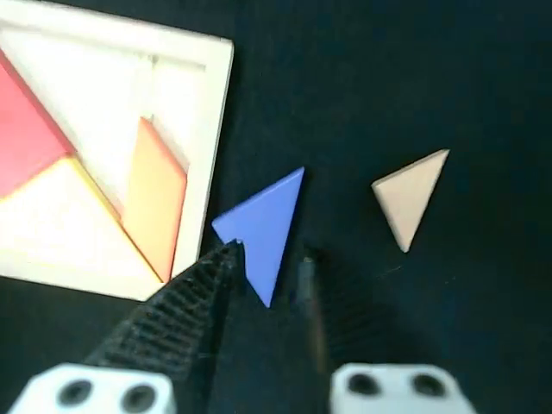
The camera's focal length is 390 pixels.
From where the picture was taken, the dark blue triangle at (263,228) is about 0.176 m away.
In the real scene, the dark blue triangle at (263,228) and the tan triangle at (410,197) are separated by 0.067 m, point to point.
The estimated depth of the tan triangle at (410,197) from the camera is 0.174 m.
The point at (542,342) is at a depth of 0.196 m.
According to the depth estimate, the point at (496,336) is 0.195 m from the camera.
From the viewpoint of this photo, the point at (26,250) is 0.179 m away.
